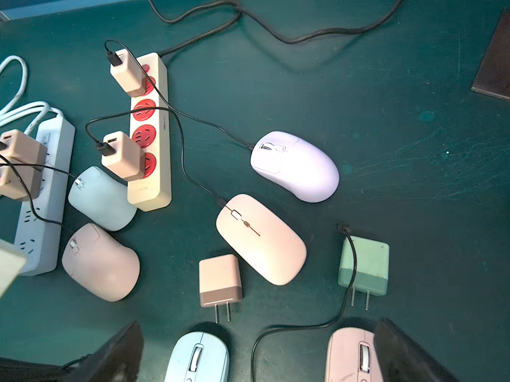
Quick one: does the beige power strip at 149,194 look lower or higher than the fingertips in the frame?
Higher.
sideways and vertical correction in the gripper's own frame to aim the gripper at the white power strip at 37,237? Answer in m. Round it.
0.29 metres left, then 0.09 metres down.
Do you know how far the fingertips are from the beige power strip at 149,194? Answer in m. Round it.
About 0.26 metres.
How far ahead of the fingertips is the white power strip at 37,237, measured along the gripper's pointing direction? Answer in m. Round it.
About 0.21 metres.
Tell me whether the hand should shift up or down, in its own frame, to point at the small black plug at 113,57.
Up.
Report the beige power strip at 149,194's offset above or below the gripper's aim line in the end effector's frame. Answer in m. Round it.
0.04 metres down.
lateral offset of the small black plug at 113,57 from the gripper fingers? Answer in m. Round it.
0.19 metres left.
